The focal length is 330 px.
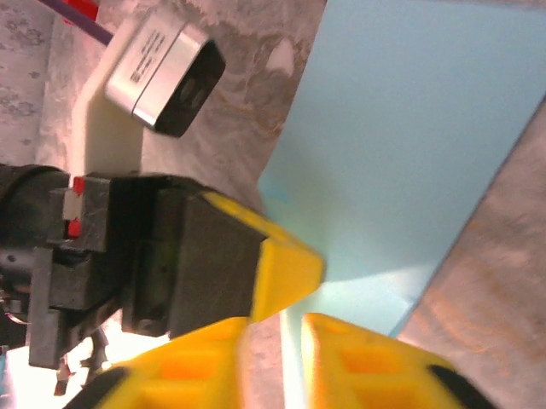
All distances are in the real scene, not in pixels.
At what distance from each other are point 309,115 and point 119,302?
121 mm

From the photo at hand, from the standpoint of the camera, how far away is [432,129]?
0.123 meters

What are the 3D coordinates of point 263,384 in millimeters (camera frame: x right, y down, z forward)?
(-6, 99, 182)

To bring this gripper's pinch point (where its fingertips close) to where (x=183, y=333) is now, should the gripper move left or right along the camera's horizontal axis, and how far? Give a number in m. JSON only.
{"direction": "left", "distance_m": 0.036}

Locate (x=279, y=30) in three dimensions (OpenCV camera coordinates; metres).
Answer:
(0.003, -0.095, 0.179)

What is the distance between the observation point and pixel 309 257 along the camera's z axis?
0.476 ft

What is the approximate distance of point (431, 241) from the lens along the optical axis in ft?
0.404

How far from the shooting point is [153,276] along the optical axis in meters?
0.136

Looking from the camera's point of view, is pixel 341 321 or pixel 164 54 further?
pixel 164 54

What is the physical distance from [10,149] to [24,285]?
1.882 ft

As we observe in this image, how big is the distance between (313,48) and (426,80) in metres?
0.061

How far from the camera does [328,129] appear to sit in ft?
0.512

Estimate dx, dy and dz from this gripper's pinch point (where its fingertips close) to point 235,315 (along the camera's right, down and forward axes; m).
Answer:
(-0.016, 0.008, 0.037)

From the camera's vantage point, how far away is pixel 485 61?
4.41 inches

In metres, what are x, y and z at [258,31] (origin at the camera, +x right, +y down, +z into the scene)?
(-0.009, -0.100, 0.190)

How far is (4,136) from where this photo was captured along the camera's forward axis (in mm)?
555

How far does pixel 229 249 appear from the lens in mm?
128

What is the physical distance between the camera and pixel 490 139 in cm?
11.0

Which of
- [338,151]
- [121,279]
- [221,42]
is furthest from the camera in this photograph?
[221,42]

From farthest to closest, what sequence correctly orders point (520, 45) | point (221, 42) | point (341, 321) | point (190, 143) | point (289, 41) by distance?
point (190, 143) → point (221, 42) → point (289, 41) → point (520, 45) → point (341, 321)

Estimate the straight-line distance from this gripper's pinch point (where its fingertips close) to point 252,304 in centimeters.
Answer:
3.8

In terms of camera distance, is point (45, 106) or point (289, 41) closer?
point (289, 41)

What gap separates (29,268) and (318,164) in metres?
0.128

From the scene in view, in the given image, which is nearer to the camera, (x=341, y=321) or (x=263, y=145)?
(x=341, y=321)

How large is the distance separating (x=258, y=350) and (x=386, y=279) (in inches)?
3.56

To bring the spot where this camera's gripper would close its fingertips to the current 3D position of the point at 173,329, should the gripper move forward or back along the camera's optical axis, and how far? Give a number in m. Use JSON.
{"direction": "forward", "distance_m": 0.036}

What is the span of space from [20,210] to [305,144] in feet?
0.410
